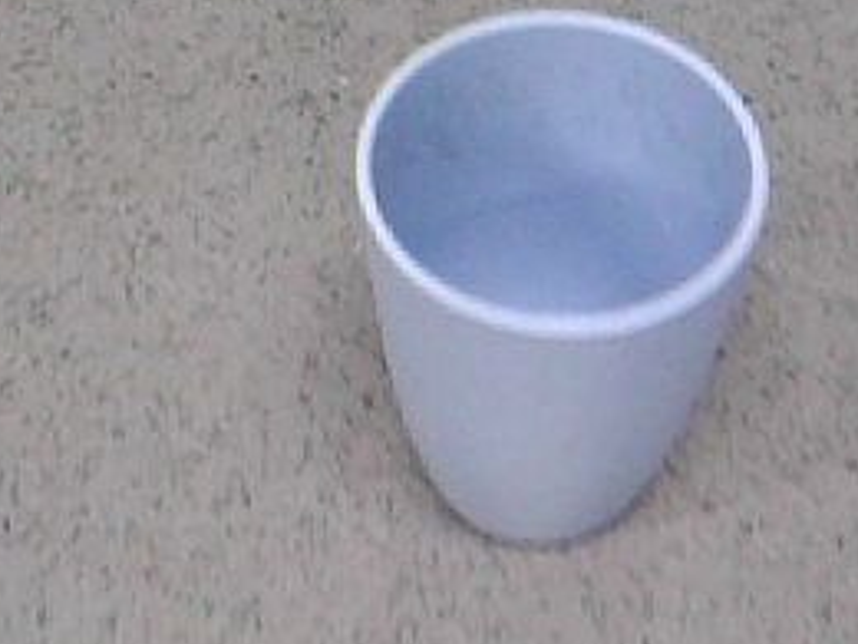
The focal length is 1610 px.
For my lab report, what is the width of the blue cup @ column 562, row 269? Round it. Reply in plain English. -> Just about 0.07 metres.
